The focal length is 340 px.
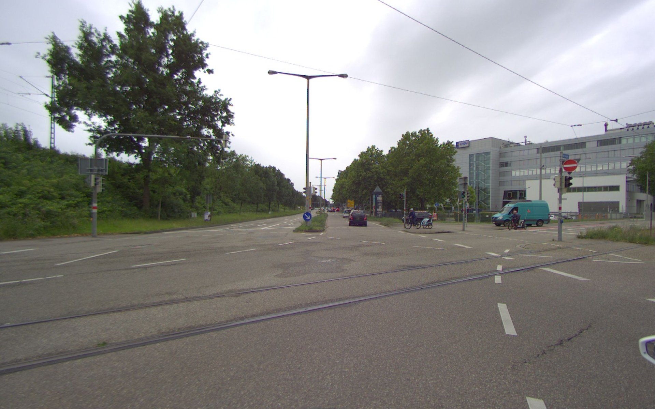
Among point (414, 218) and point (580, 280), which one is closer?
point (580, 280)

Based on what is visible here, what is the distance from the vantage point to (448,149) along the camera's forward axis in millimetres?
58875

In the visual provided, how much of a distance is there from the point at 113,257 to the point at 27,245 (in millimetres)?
6428

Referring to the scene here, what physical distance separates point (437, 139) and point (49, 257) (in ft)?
189

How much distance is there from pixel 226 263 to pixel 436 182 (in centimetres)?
5420

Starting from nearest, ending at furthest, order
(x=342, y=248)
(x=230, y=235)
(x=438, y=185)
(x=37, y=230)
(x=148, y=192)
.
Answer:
(x=342, y=248) → (x=230, y=235) → (x=37, y=230) → (x=148, y=192) → (x=438, y=185)

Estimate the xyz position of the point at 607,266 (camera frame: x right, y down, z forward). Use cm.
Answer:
(672, 138, 812)

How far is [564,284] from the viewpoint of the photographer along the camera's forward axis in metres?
6.29

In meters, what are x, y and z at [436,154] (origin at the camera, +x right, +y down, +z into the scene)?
(18.25, -8.68, 57.32)

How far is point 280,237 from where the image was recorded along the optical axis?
14855 mm

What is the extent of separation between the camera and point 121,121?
99.9 feet

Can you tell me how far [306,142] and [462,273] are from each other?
657 inches

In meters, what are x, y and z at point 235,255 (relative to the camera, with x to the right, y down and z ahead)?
(-2.74, 1.34, 9.77)

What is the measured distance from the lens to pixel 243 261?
8.65m

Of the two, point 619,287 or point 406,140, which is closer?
point 619,287

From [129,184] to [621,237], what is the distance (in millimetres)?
42668

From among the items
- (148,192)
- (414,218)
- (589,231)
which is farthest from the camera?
(148,192)

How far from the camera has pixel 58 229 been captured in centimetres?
1851

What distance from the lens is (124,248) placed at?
11.2 m

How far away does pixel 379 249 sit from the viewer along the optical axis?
1085cm

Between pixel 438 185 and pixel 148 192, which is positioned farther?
pixel 438 185

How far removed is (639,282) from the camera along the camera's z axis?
21.3ft

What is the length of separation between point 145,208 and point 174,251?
91.0ft
